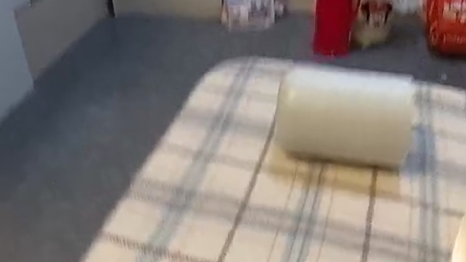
Query: Would the left arm have the shorter reach to the white cylinder seen at 346,128, if arms stood at the photo's left and right edges?
a: yes
b: no
Result: b
Query: Nudging the white cylinder seen at 346,128 so it sits nearer the image's vertical centre line means moving it which way, right or left?
a: right
b: left
Result: b
